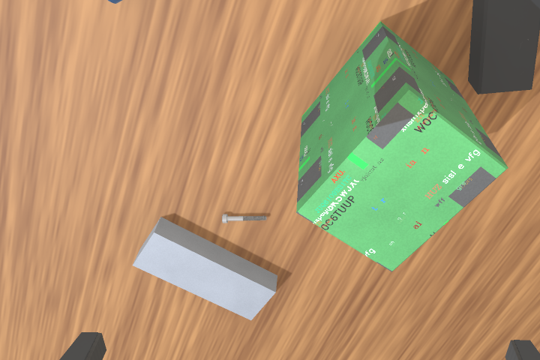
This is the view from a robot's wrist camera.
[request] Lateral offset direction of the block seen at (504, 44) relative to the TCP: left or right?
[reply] right
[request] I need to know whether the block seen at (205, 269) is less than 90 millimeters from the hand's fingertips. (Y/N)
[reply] N
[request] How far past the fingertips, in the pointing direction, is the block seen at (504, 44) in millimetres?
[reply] about 147 millimeters
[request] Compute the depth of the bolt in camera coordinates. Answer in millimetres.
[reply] about 316 millimeters
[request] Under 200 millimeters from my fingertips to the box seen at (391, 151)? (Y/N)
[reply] Y
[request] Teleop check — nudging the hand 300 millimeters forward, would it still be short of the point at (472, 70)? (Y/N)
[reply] N
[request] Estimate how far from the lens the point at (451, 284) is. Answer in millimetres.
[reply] about 351 millimeters
